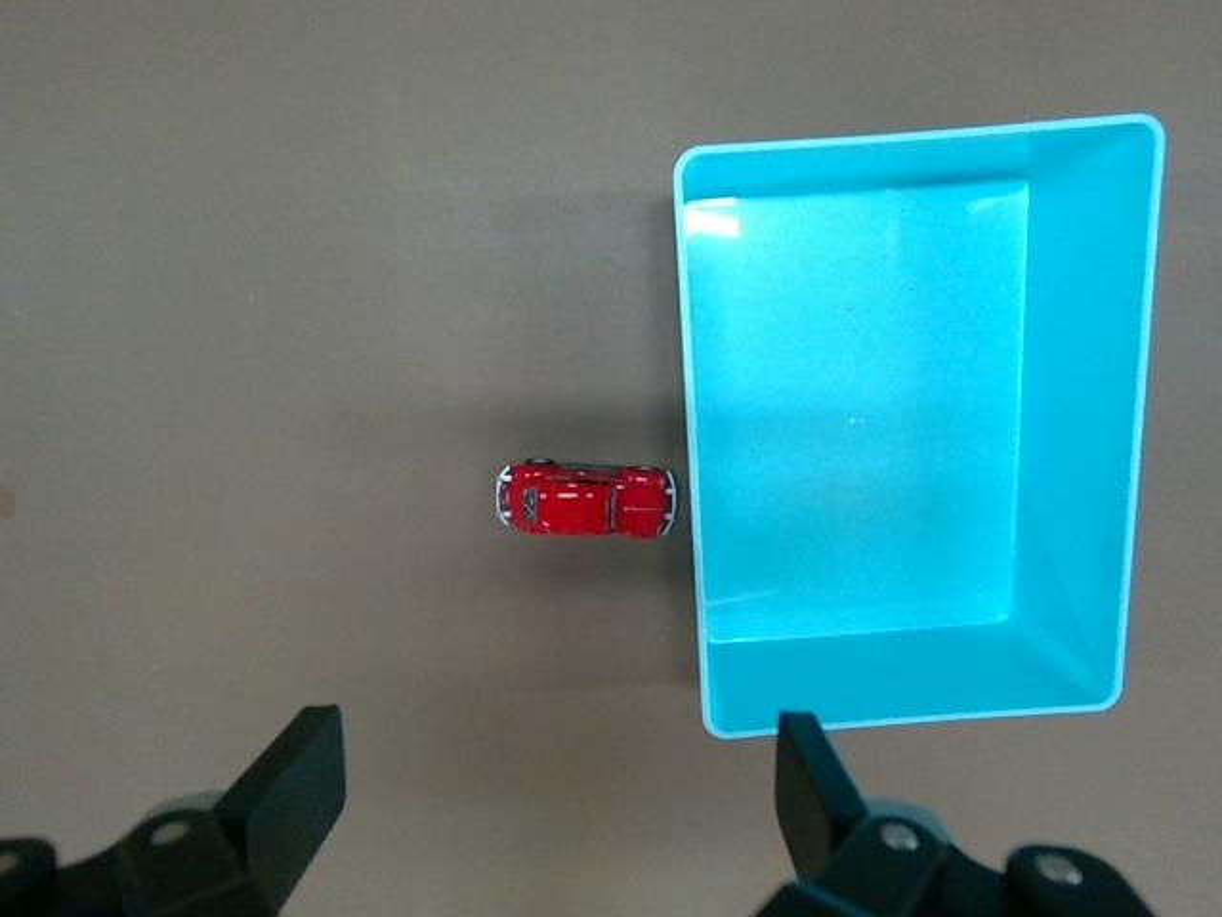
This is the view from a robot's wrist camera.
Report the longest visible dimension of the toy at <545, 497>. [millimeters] Roughly 116 mm.
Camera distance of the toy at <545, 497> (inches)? Roughly 18.0 in.
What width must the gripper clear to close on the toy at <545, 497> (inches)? Roughly 1.8 in.
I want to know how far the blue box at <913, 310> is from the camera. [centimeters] Roughly 47.3 cm.
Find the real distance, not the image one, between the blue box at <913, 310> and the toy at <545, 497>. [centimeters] Roughly 26.4 cm.
